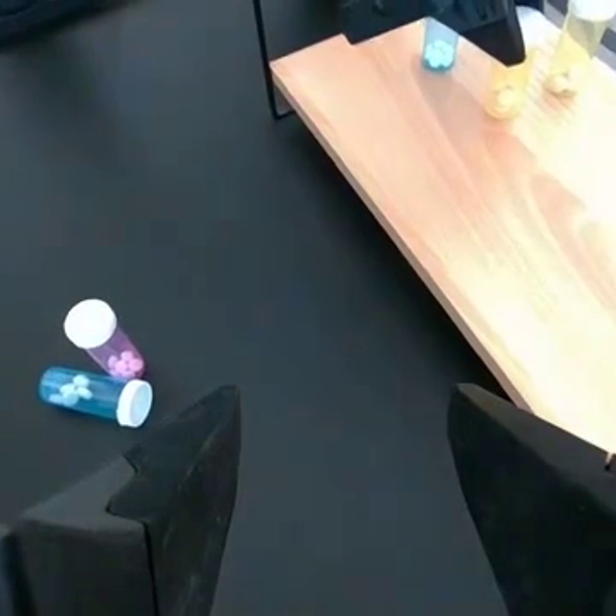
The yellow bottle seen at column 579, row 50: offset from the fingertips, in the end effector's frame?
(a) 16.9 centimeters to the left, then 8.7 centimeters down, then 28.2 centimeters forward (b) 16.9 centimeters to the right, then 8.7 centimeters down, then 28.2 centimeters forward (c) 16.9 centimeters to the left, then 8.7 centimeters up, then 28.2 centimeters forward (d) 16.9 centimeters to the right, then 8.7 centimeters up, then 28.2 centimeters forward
d
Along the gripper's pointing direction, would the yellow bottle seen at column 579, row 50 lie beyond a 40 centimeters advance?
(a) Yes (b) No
b
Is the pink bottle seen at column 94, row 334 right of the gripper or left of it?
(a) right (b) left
b
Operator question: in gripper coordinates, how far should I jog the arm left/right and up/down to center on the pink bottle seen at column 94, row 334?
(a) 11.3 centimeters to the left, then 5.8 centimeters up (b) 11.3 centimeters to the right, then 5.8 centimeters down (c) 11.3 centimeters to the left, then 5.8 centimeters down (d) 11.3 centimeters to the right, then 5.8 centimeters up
c
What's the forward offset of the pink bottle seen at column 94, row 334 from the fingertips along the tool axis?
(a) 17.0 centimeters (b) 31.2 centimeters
a
